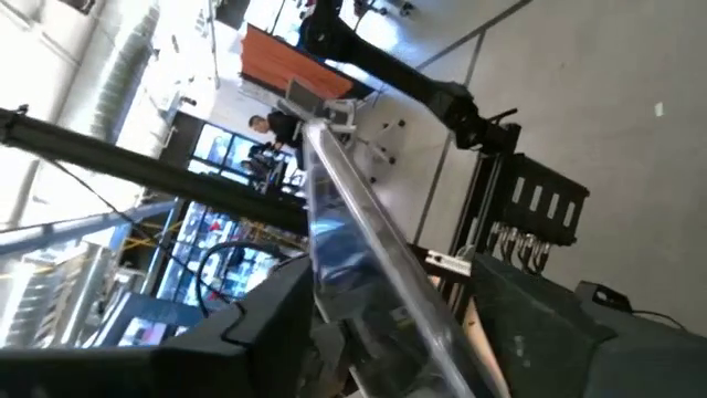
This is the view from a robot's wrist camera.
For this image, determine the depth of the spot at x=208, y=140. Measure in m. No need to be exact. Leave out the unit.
4.6
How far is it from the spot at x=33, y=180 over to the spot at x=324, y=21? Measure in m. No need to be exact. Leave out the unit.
3.6
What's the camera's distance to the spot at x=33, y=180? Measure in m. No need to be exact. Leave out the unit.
2.9
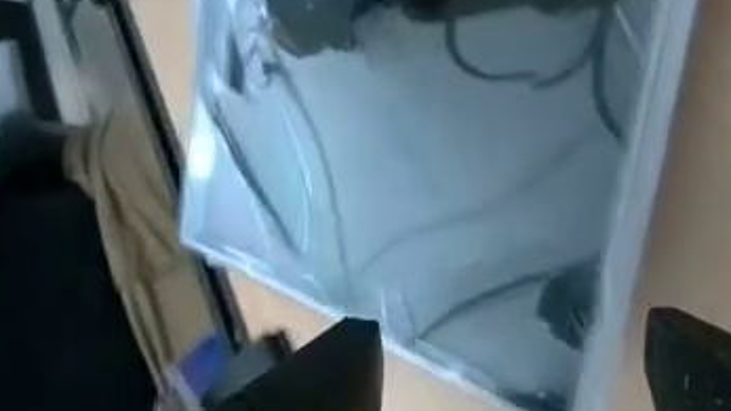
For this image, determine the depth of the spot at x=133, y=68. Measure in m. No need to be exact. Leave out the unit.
0.3
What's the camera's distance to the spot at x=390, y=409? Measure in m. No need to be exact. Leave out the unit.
0.2
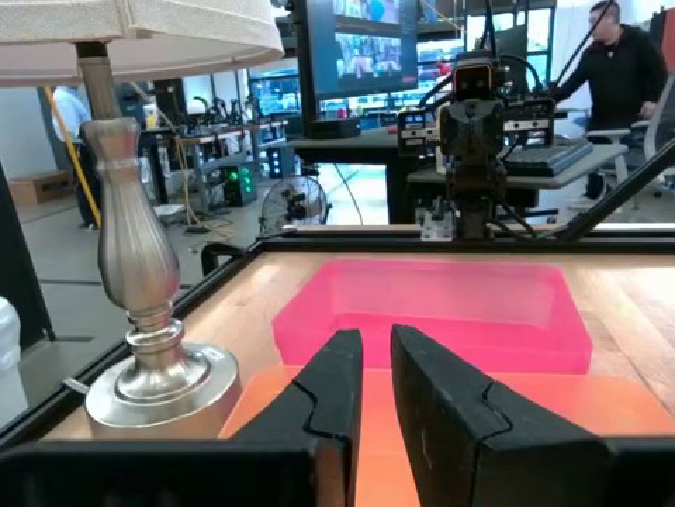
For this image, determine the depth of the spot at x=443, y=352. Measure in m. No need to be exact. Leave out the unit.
0.1
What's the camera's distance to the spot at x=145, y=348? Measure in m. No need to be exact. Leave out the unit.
0.3
